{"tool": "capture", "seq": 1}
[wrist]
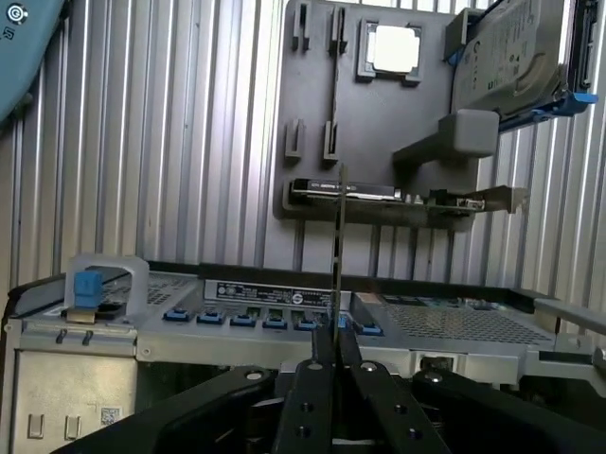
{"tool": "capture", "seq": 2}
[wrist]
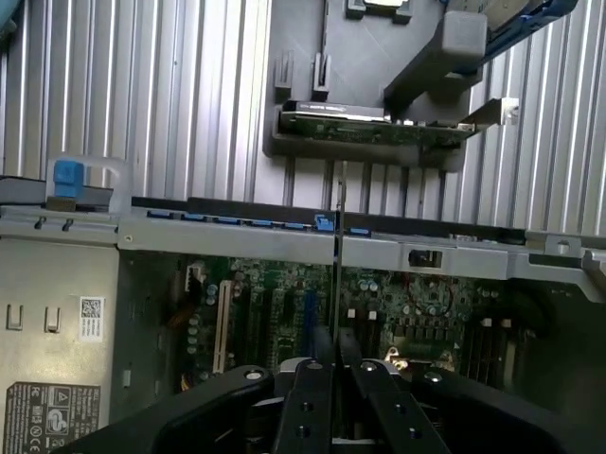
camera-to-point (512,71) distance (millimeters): 390
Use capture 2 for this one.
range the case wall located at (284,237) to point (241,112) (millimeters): 207
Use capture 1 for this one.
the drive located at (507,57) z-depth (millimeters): 286
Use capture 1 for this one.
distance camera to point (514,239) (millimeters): 395
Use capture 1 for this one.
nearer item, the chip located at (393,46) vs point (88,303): point (88,303)
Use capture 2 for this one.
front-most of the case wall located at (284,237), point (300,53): case wall located at (284,237)
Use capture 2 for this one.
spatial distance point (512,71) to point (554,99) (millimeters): 56
